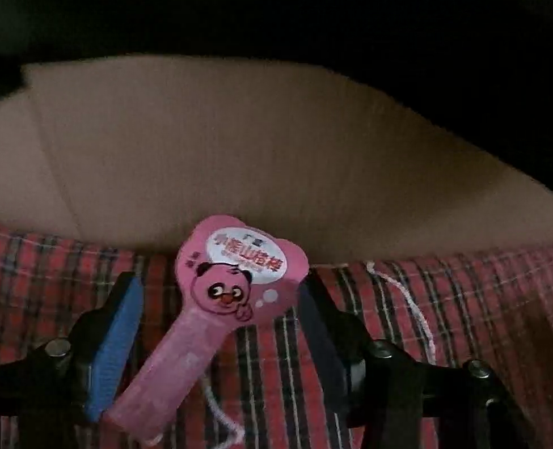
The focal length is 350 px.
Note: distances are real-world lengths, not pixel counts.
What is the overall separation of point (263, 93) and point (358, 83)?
0.030 meters

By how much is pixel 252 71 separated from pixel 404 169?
0.072m

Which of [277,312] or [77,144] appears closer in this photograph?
[77,144]

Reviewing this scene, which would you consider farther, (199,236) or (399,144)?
(199,236)

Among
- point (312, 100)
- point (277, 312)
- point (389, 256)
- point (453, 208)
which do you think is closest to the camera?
point (312, 100)

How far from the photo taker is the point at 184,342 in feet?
0.399

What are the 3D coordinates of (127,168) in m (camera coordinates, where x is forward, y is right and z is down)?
(0.118, -0.054, -0.020)

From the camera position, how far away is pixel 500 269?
0.586 feet

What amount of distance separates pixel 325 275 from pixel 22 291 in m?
0.137

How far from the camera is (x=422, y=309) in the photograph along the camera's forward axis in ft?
0.514

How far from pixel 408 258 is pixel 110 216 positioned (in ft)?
0.485

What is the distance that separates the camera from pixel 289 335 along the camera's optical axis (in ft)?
0.461

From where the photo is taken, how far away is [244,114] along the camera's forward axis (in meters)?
0.106

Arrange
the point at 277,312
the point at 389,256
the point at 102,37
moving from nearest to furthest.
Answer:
the point at 102,37 → the point at 277,312 → the point at 389,256

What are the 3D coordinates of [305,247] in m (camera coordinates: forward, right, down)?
(0.162, 0.014, 0.011)

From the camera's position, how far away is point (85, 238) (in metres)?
0.147

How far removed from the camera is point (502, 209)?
0.157 meters

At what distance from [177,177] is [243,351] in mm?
73

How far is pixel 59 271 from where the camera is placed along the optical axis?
13.3 centimetres

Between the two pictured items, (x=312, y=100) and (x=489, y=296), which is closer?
(x=312, y=100)

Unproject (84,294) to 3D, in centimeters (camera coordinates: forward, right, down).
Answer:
(13.2, -8.1, 3.2)

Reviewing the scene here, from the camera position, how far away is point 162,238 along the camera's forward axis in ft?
0.492

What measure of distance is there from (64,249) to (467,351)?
199 millimetres
